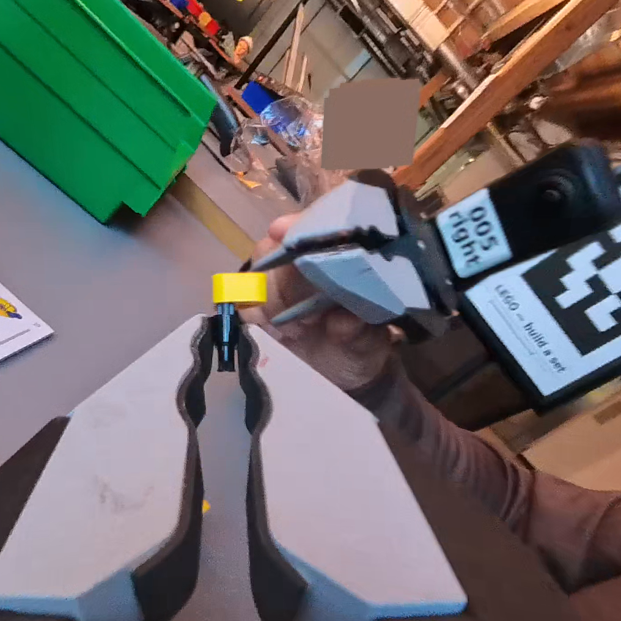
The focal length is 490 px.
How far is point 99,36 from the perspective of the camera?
0.30 meters

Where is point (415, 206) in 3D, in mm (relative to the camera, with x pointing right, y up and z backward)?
(53, 53, -293)

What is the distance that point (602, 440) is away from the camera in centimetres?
514.1

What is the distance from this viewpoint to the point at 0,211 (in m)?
0.26

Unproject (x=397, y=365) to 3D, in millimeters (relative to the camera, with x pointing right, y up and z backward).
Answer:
(55, -41, -347)

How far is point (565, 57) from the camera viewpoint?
4571mm

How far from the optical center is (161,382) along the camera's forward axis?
0.326 ft

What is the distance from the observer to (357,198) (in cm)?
20.9

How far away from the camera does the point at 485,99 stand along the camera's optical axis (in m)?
3.74

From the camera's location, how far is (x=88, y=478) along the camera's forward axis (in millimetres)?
74

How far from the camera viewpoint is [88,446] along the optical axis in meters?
0.08
